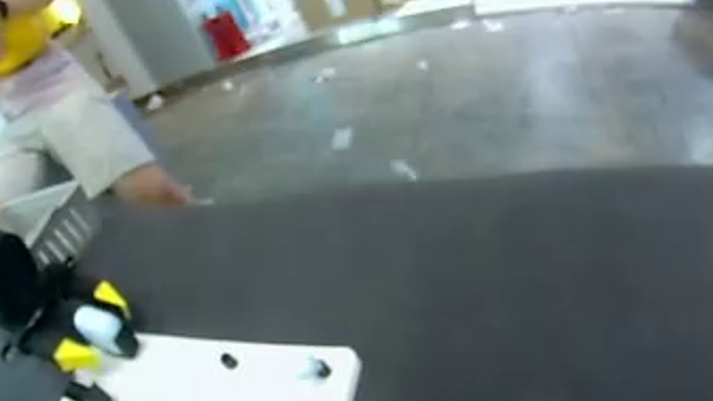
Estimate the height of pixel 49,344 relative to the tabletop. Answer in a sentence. It's 2.3 in up.
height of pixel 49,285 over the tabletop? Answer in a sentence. Its height is 3.2 in.
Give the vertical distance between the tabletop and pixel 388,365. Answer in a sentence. Its height is 0.0 in.
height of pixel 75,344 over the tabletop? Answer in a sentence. Its height is 1.9 in.
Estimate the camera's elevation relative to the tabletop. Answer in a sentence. The camera is at 10.1 in.
